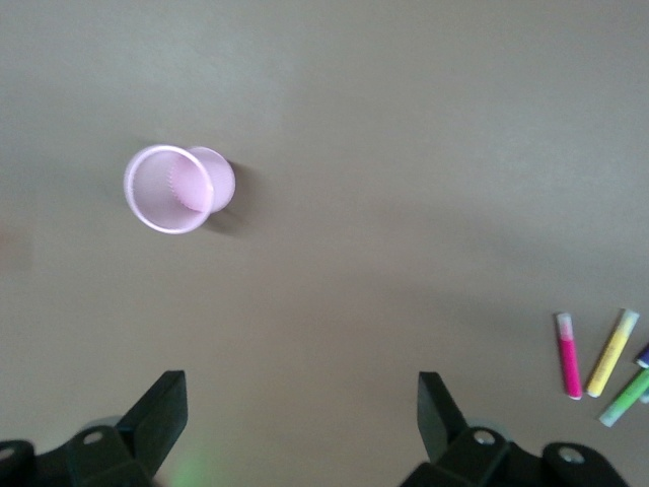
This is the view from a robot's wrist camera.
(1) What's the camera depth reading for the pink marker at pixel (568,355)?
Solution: approx. 53.2 cm
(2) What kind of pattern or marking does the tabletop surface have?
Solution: Plain, with no printed pattern
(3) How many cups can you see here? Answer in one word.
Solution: One
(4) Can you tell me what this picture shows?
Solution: A pale pink cup lies on its side on a plain greyish surface, with a few colourful markers at the right and black gripper fingers along the bottom edge.
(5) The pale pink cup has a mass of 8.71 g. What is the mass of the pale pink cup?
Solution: 8.71 g
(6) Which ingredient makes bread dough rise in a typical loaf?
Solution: Yeast
